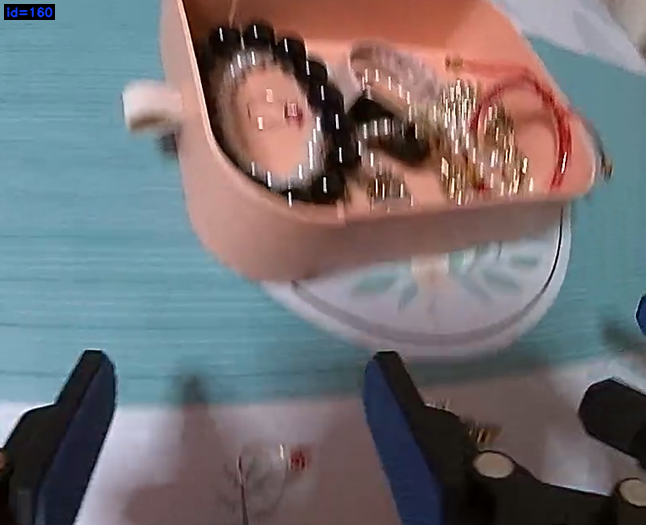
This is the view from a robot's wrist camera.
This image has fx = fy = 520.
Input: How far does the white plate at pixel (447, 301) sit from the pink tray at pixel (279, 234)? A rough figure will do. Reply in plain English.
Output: The pink tray at pixel (279, 234) and the white plate at pixel (447, 301) sit about 9 cm from each other.
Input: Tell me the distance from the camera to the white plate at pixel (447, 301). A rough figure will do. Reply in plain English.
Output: The white plate at pixel (447, 301) appears at a camera distance of 21 cm.
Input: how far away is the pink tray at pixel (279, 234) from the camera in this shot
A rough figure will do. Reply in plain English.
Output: The picture puts the pink tray at pixel (279, 234) at a depth of 16 cm.
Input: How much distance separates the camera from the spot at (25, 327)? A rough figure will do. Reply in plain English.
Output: Along the camera's viewing axis, the spot at (25, 327) is 15 cm out.
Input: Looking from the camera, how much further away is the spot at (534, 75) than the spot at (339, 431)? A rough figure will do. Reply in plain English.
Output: The spot at (534, 75) is more remote from the camera than the spot at (339, 431) by 7 cm.
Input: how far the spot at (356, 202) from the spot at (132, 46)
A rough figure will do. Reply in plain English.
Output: The 3D distance between the spot at (356, 202) and the spot at (132, 46) comes to 13 cm.
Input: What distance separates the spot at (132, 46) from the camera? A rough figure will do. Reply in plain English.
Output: The picture puts the spot at (132, 46) at a depth of 22 cm.
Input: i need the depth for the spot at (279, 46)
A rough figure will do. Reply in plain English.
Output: In this image, the depth of the spot at (279, 46) is roughly 22 cm.
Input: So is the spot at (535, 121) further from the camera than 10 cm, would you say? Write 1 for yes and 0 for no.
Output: 1
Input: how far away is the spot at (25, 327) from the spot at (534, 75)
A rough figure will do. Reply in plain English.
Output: The real-world distance between the spot at (534, 75) and the spot at (25, 327) is approximately 25 cm.
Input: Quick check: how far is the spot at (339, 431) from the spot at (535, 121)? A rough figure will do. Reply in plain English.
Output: The direct distance between the spot at (339, 431) and the spot at (535, 121) works out to 18 cm.
